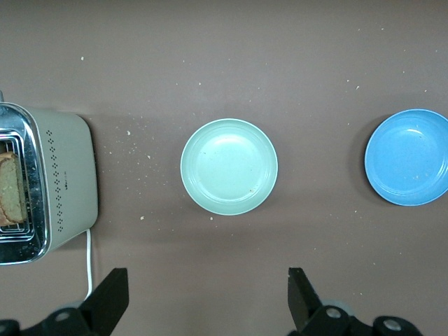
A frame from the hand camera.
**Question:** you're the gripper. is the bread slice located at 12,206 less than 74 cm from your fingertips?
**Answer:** yes

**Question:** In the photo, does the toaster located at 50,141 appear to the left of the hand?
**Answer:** yes

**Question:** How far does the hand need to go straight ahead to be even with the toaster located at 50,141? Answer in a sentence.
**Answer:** For the fingertips to be even with the toaster located at 50,141, the arm must advance 27.2 cm.

